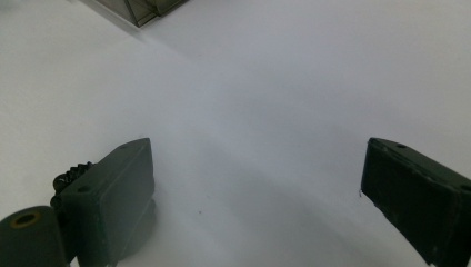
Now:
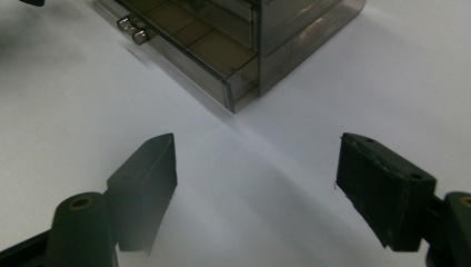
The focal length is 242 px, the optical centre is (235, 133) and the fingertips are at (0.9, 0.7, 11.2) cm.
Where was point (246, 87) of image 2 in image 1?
[149, 9]
